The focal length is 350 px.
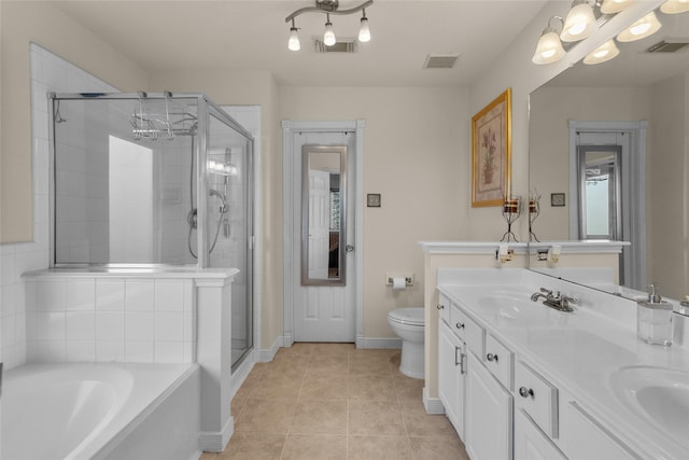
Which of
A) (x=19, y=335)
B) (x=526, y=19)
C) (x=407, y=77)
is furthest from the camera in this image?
(x=407, y=77)

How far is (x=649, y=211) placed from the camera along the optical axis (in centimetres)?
131

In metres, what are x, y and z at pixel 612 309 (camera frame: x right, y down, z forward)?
(1.13, 0.34, 1.46)

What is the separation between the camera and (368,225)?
3381 millimetres

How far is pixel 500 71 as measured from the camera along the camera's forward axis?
266 cm

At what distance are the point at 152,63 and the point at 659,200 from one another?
349 cm

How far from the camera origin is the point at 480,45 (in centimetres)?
256

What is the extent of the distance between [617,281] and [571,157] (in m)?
0.63

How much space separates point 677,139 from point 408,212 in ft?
7.43

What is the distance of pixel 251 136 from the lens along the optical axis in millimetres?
3000

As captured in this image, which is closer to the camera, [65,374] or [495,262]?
[65,374]

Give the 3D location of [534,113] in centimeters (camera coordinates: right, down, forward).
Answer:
(114, -69, 207)

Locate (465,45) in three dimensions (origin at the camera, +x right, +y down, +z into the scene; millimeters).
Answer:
(899, -1367, 2568)

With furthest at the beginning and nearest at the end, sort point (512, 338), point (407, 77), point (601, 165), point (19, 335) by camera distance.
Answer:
point (407, 77)
point (19, 335)
point (601, 165)
point (512, 338)

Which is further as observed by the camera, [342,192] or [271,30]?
[342,192]

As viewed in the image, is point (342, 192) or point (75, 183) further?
point (342, 192)

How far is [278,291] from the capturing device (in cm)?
332

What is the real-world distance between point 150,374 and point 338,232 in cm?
212

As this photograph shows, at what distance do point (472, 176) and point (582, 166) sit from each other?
5.12 ft

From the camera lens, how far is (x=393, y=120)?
338 centimetres

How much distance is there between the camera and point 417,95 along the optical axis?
3365mm

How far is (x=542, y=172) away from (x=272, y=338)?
8.25 feet

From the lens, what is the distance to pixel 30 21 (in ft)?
6.29
